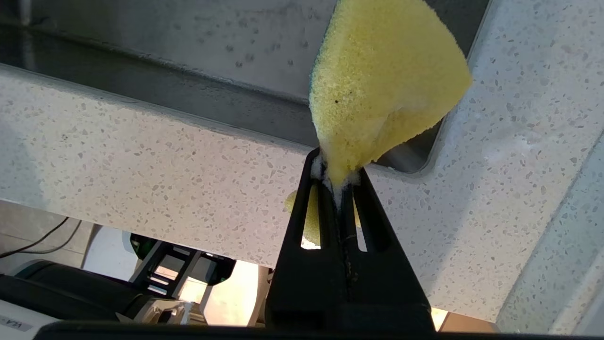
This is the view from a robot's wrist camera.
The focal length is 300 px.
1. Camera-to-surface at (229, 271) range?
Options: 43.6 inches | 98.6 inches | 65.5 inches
43.6 inches
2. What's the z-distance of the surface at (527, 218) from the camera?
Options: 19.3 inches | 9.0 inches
9.0 inches
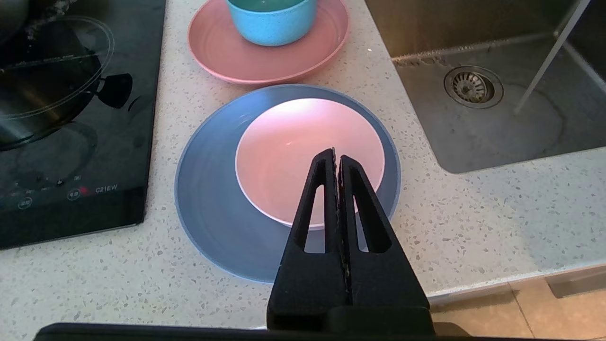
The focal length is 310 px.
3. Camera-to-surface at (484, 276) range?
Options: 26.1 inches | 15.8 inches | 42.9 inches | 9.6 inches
9.6 inches
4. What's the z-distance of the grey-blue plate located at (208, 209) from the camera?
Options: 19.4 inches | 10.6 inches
10.6 inches
